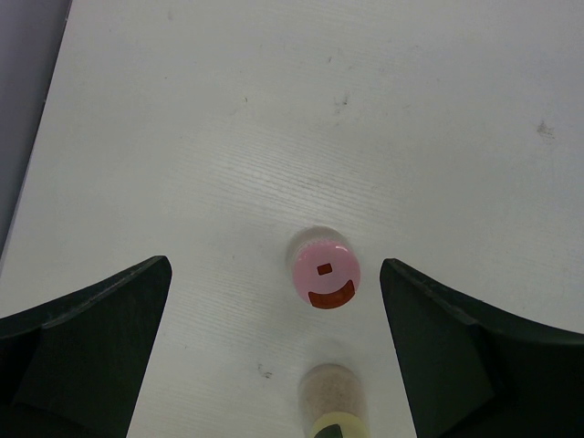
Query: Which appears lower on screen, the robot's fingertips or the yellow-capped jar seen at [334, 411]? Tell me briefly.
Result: The yellow-capped jar seen at [334, 411] is lower in the shot.
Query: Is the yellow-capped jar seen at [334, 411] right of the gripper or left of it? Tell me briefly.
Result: right
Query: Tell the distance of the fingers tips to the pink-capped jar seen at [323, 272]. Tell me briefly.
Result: Around 3.7 in to the pink-capped jar seen at [323, 272].
